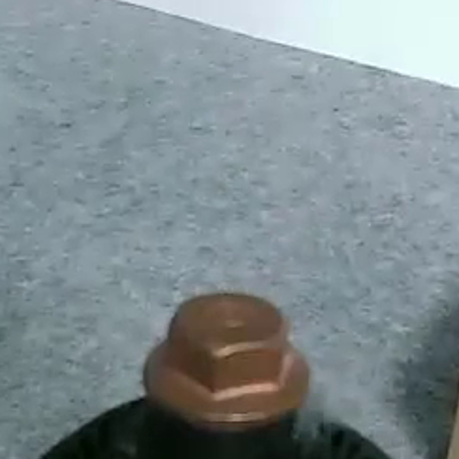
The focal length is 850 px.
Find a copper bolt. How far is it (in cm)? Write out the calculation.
Location: (224, 369)
Endpoints: (226, 294), (226, 426)
Apparent size = 426 - 294 = 132 px
True size ≈ 1.7 cm
Distance = focal length * true size / apparent size = 850 * 1.7 / 132 = 10.9 cm
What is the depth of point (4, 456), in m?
0.277
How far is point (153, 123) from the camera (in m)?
0.459
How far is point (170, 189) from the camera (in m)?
0.409
